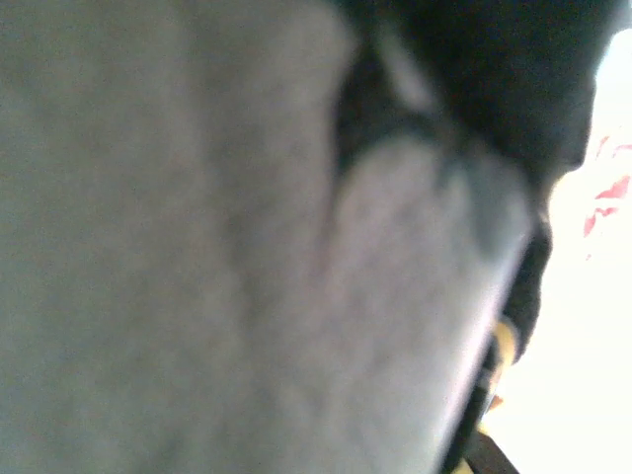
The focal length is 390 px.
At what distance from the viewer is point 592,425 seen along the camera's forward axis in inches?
18.14

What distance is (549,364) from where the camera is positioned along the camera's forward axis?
0.463 m

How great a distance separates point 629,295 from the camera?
1.252 ft

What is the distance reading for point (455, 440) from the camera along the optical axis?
0.202 ft

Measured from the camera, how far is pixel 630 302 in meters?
0.384

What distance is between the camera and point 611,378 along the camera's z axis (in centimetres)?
42.7

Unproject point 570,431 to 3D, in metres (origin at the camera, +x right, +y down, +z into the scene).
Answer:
(0.325, 0.242, 0.482)

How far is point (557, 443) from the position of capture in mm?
499

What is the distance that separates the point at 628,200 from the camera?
359mm

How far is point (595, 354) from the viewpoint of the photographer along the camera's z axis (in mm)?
424

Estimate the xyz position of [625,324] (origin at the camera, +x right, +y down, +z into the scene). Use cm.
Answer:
(32.3, 8.9, 39.5)
